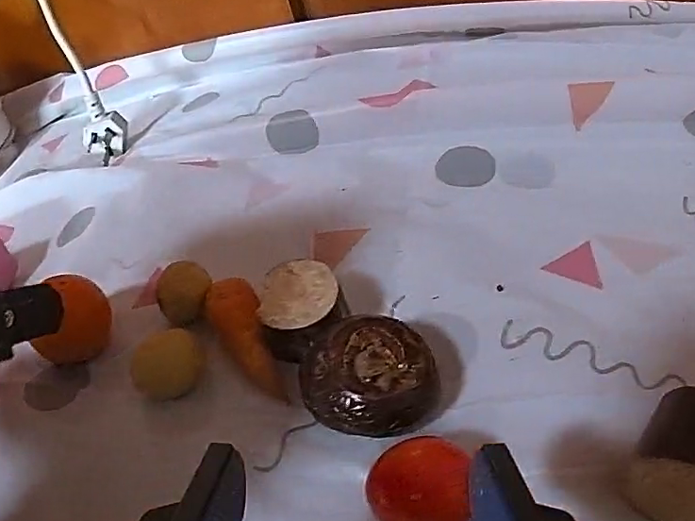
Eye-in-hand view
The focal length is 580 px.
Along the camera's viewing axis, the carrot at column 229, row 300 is twenty-two centimetres out.
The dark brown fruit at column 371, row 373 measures four centimetres across.
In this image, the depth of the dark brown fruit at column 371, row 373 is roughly eighteen centimetres.
